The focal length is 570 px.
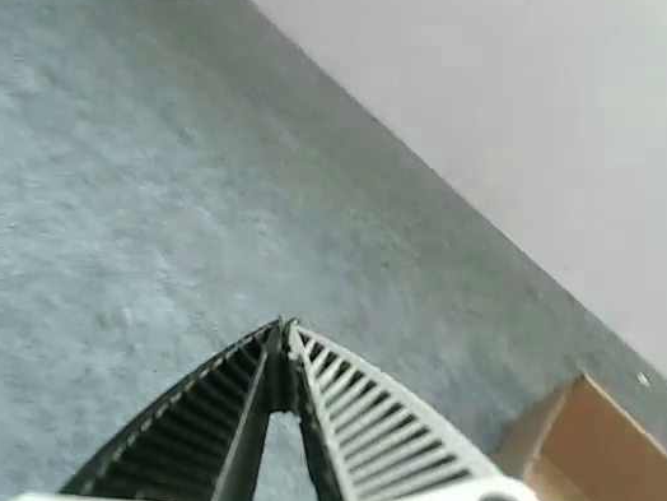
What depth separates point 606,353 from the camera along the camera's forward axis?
416mm

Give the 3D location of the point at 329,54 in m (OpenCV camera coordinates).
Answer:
(-0.004, -0.174, 0.511)

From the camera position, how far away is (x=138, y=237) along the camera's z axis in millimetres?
271

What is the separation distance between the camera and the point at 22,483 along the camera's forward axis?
179 mm

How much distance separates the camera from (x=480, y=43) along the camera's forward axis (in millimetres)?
442

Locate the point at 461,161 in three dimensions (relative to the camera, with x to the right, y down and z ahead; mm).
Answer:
(105, -73, 477)

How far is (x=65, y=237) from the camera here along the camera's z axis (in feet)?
0.821

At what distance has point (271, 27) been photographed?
51.4 centimetres

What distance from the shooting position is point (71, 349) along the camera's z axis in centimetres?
21.7

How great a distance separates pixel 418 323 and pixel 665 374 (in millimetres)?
232

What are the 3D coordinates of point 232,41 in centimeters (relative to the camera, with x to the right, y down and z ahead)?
(-8.1, -16.7, 45.9)

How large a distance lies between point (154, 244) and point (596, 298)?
13.49 inches

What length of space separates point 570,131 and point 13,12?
380mm

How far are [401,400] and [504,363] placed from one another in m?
0.265

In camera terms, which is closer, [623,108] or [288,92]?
[623,108]

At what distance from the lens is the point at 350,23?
49.2cm

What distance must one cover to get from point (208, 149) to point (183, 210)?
0.062 m

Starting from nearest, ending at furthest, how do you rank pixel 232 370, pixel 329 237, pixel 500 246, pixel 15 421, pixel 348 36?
pixel 232 370 < pixel 15 421 < pixel 329 237 < pixel 500 246 < pixel 348 36

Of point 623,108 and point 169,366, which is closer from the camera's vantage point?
point 169,366

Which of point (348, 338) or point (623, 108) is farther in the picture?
point (623, 108)

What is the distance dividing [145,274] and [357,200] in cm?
17.2

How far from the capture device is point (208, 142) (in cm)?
35.1

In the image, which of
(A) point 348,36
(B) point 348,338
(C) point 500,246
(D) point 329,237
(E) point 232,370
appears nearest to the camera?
(E) point 232,370
